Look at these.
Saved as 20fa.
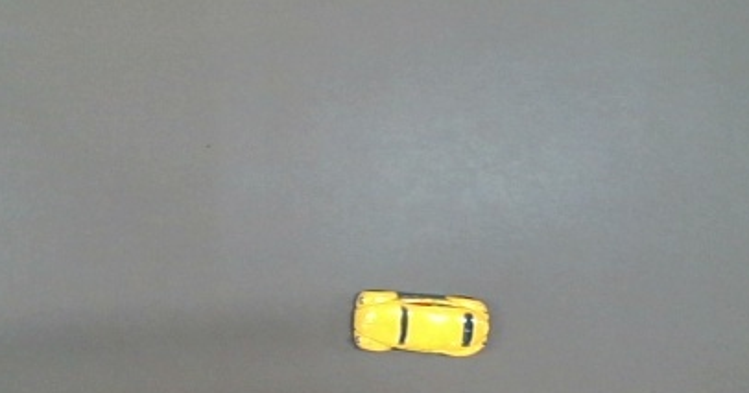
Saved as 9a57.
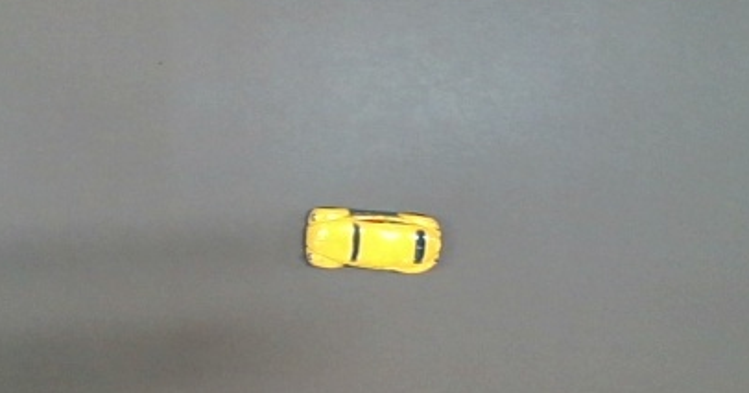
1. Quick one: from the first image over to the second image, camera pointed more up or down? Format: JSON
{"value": "down"}
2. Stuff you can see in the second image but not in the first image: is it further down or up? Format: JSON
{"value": "down"}
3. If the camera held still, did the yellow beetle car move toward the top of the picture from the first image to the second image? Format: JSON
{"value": "yes"}
